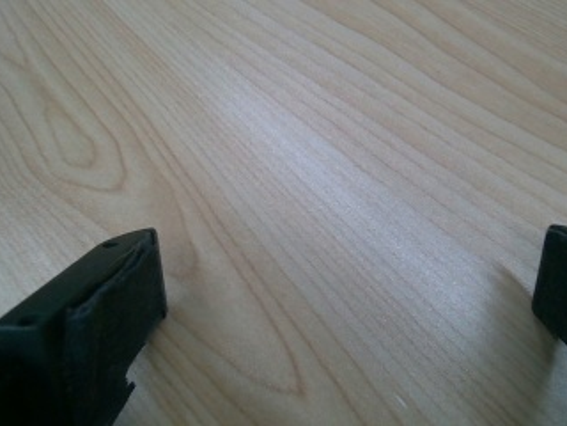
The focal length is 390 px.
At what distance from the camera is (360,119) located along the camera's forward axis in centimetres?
12.1

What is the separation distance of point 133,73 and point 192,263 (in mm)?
75

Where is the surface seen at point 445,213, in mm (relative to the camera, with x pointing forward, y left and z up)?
(105, -45, 0)

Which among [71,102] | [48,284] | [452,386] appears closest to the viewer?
[48,284]

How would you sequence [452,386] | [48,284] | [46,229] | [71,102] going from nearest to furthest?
[48,284] < [452,386] < [46,229] < [71,102]

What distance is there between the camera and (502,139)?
0.114 metres

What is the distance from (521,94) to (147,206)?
0.406 ft

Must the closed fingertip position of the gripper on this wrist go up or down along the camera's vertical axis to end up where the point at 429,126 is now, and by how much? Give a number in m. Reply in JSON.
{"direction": "up", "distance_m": 0.034}

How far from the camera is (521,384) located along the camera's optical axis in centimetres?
8.4

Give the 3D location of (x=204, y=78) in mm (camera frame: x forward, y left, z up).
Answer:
(134, 27, 46)

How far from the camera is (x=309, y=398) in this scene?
0.086m

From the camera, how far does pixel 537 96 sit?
121 millimetres

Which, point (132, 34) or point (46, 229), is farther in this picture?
point (132, 34)

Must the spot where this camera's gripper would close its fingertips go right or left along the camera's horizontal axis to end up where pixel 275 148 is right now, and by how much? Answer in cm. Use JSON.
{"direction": "left", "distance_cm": 2.0}

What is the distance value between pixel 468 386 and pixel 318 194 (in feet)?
0.200

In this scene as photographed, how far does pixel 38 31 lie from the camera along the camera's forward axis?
15.0 centimetres

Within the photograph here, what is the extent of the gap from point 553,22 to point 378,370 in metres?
0.144

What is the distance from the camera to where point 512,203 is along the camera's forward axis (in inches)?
4.11

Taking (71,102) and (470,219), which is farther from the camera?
(71,102)

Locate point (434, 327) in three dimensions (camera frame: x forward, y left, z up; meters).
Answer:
(0.091, -0.037, -0.028)

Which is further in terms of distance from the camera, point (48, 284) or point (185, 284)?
point (185, 284)

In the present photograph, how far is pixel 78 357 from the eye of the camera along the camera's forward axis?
59mm

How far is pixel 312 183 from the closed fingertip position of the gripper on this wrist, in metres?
0.017

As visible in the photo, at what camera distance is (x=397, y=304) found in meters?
0.094

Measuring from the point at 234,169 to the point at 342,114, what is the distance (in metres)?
0.039

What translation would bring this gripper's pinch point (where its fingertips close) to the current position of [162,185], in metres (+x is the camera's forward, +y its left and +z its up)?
(0.004, 0.053, 0.014)
